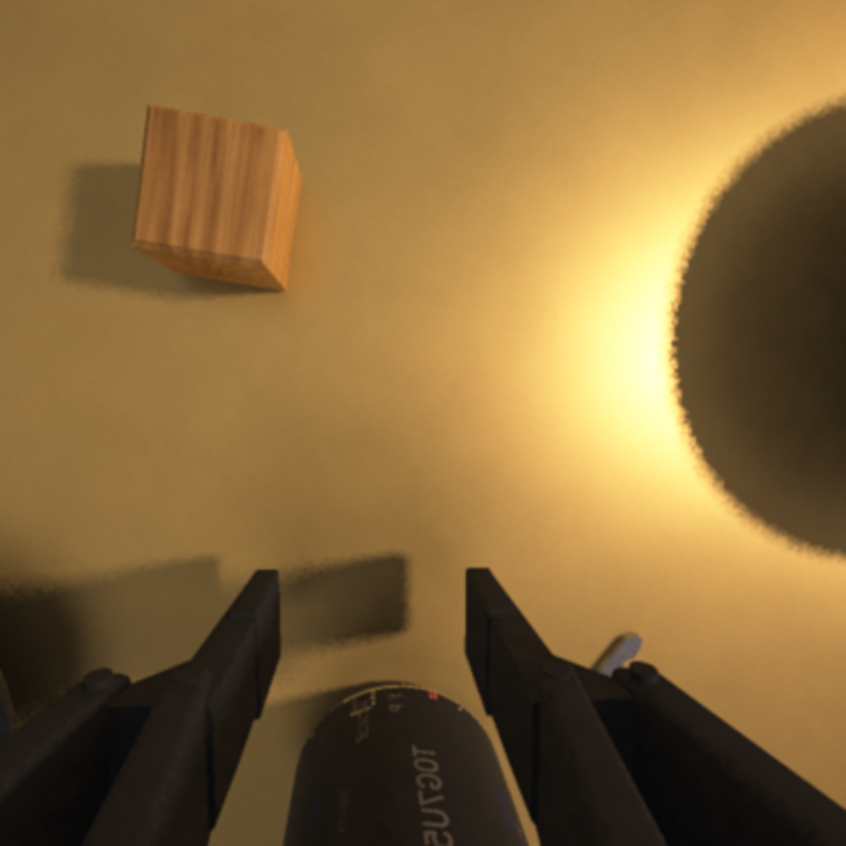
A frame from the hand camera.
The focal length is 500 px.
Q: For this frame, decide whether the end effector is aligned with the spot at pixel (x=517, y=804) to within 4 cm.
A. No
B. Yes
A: A
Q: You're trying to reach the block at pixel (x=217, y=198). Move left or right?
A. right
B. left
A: B
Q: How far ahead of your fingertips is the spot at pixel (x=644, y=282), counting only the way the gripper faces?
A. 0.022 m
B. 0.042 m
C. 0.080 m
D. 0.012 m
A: A
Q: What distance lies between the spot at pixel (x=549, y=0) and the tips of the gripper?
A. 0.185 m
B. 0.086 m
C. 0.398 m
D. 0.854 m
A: A
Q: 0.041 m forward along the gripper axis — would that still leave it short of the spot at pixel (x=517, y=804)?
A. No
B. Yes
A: A
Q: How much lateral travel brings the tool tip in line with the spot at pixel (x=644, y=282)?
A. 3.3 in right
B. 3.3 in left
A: A
